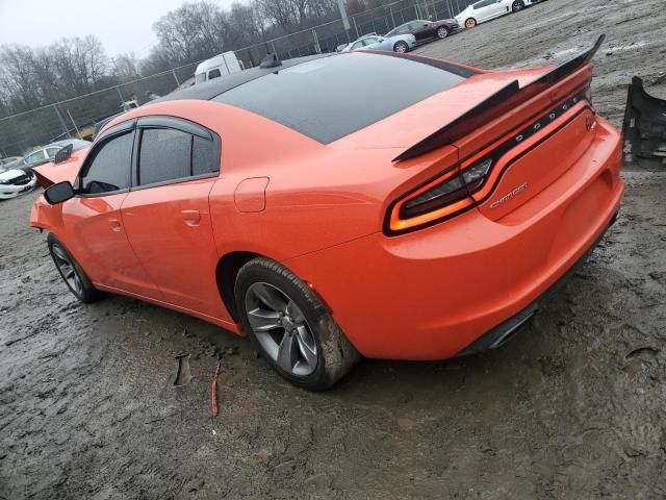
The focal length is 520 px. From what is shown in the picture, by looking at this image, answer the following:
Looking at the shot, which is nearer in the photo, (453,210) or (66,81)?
(453,210)

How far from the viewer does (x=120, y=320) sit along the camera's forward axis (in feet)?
14.2

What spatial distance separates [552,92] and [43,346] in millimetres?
4174

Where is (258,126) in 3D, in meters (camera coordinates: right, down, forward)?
(-0.36, -0.59, 2.51)

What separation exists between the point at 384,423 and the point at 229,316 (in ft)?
3.54

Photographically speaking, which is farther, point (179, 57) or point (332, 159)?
point (179, 57)

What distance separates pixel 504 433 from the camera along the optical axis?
82.8 inches

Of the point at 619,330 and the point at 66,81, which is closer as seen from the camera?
the point at 619,330

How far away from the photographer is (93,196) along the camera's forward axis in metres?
3.69

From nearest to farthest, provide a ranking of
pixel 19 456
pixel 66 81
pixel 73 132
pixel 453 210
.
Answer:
pixel 453 210, pixel 19 456, pixel 73 132, pixel 66 81

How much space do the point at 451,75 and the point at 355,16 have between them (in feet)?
140

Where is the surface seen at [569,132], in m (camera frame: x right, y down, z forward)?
(1.03, -0.51, 2.28)

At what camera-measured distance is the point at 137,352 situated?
370 cm

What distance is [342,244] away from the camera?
6.64 ft

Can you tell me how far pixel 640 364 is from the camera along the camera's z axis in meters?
2.23

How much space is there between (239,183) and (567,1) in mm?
24678

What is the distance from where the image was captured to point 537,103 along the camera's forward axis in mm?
2150

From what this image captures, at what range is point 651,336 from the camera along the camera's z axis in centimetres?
235

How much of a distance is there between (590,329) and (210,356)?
7.17ft

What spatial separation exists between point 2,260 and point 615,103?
336 inches

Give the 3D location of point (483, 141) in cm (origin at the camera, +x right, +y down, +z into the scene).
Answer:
(56, -41, 196)

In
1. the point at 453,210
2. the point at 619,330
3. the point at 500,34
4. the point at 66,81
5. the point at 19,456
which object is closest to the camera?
the point at 453,210

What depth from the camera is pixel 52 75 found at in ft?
216
